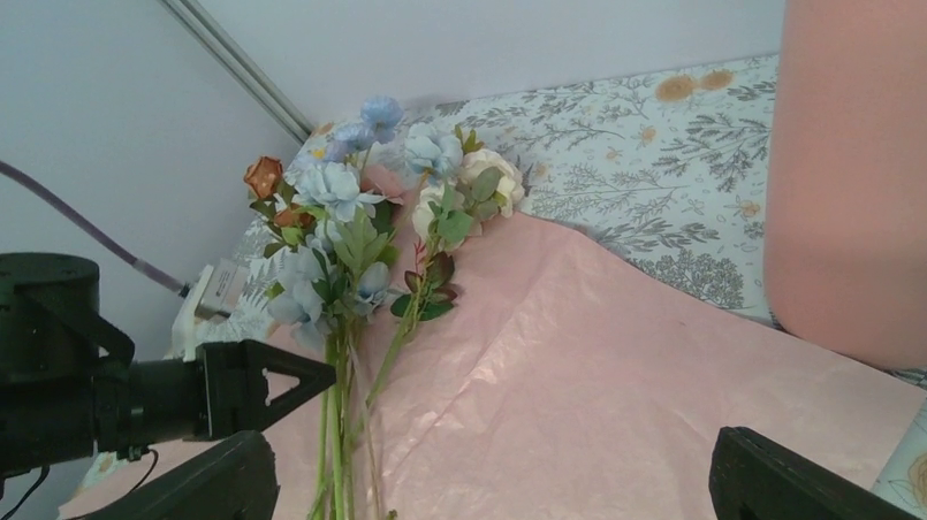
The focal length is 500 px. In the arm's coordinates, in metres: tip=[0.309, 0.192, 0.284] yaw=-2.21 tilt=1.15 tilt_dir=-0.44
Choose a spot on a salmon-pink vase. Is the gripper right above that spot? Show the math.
Salmon-pink vase: at (871, 184)
Going straight down, the gripper lands: below the image
Gap right in the image ≈ 0.123 m
Gap up in the image ≈ 0.125 m
Image right, in the arm's axes = (cos(yaw), sin(yaw)) = (cos(-2.21), sin(-2.21)) = (-0.597, -0.803)
Image up, in the arm's axes = (-sin(yaw), cos(yaw)) = (0.803, -0.597)
Move = gap right * image right + gap up * image up = 0.123 * (-0.597, -0.803) + 0.125 * (0.803, -0.597) = (0.027, -0.173) m
Target = tip + move = (0.309, 0.192) + (0.027, -0.173) = (0.336, 0.019) m
Length of the move = sqrt(0.027^2 + (-0.173)^2) = 0.175 m
Lined up (within 0.02 m)? 0.175 >= 0.02, so no
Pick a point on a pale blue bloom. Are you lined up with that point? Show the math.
Pale blue bloom: at (433, 148)
Going straight down, the gripper lands: below the image
Gap right in the image ≈ -0.139 m
Gap up in the image ≈ 0.354 m
Image right, in the arm's axes = (cos(yaw), sin(yaw)) = (cos(-2.21), sin(-2.21)) = (-0.597, -0.803)
Image up, in the arm's axes = (-sin(yaw), cos(yaw)) = (0.803, -0.597)
Move = gap right * image right + gap up * image up = -0.139 * (-0.597, -0.803) + 0.354 * (0.803, -0.597) = (0.367, -0.100) m
Target = tip + move = (0.309, 0.192) + (0.367, -0.100) = (0.676, 0.092) m
Length of the move = sqrt(0.367^2 + (-0.100)^2) = 0.380 m
Lined up (within 0.02 m)? 0.380 >= 0.02, so no
